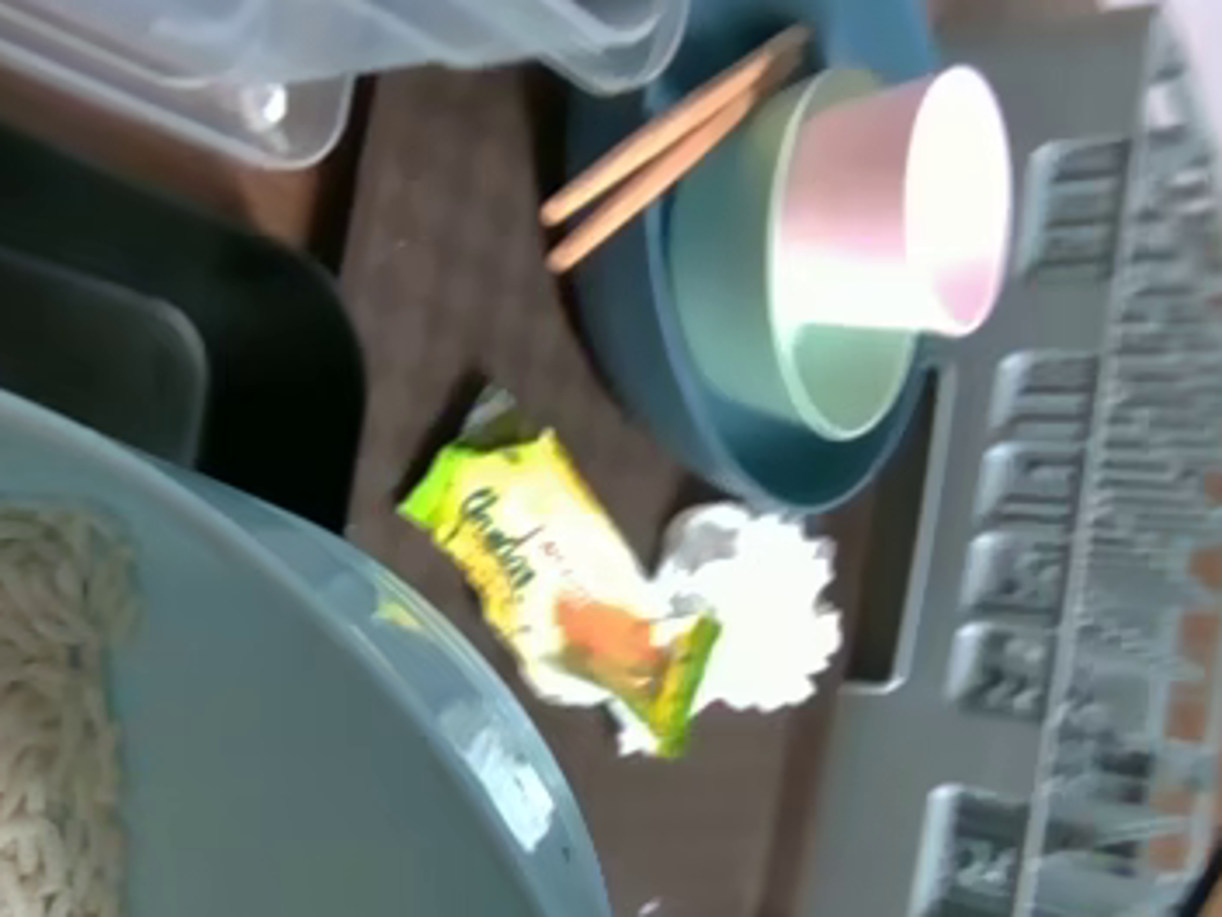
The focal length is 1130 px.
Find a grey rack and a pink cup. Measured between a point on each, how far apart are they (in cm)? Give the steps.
Grey rack: at (1029, 738), depth ≈ 46.6 cm
Pink cup: at (897, 171), depth ≈ 31.0 cm
Offset across the image ≈ 20.1 cm
Depth offset = 46.6 - 31.0 = 15.6 cm
Total distance = √(offset across the image² + depth offset²) = √(20.1² + 15.6²) = 25.4 cm
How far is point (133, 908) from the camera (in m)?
0.135
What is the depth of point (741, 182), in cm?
33.7
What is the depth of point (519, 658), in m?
0.329
